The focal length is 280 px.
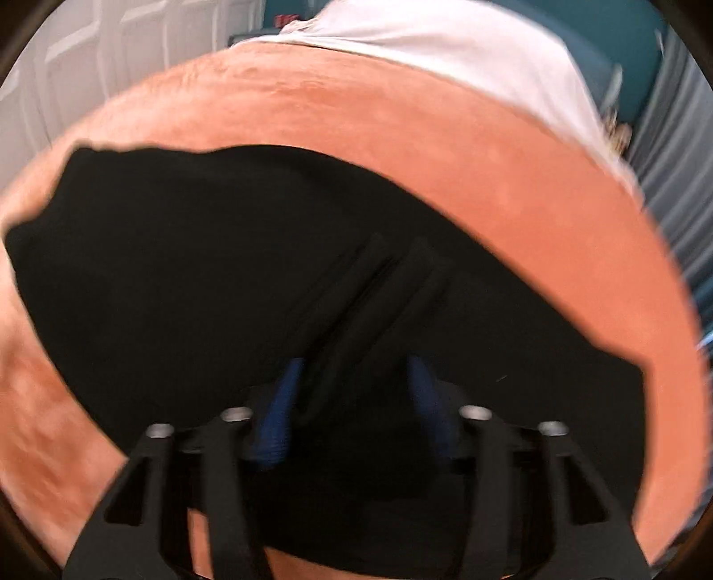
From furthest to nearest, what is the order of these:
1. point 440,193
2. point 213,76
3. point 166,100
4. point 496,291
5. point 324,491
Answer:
1. point 213,76
2. point 166,100
3. point 440,193
4. point 496,291
5. point 324,491

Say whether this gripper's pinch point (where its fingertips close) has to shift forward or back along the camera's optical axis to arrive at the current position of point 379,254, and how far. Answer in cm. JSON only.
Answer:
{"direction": "forward", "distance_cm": 2.8}

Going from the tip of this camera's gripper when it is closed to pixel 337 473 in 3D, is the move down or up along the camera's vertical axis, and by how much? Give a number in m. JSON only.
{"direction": "down", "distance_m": 0.048}

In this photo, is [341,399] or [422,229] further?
[422,229]

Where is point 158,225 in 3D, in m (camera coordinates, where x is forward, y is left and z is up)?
(0.144, 0.130, 0.044)

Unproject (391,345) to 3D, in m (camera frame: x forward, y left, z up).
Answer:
(0.136, -0.019, -0.027)

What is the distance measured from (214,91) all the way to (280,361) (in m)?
0.48

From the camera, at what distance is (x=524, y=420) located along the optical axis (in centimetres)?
13.0

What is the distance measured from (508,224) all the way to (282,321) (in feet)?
0.78

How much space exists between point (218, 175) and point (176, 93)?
0.40 m

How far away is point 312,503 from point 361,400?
2.29 inches

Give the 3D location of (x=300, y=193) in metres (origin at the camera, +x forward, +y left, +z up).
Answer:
(0.174, 0.036, 0.066)

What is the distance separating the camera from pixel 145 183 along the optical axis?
156 millimetres

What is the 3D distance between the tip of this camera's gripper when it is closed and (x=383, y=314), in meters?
0.03

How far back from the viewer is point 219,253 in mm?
144

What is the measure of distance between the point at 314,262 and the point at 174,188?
0.12 m

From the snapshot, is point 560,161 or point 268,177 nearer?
point 268,177

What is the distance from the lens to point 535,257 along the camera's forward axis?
0.23 meters

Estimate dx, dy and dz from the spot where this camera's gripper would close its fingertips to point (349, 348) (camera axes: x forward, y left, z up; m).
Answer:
(0.002, 0.004, 0.009)

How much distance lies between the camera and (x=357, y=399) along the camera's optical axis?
123mm

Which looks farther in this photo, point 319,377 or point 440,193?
point 440,193

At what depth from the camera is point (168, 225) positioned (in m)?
0.15

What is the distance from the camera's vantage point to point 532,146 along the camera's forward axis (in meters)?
0.43

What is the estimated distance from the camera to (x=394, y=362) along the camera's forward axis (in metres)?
0.13

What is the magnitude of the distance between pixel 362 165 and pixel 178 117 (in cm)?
29.4

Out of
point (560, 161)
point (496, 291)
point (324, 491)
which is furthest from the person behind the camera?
point (560, 161)

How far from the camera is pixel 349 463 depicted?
109mm
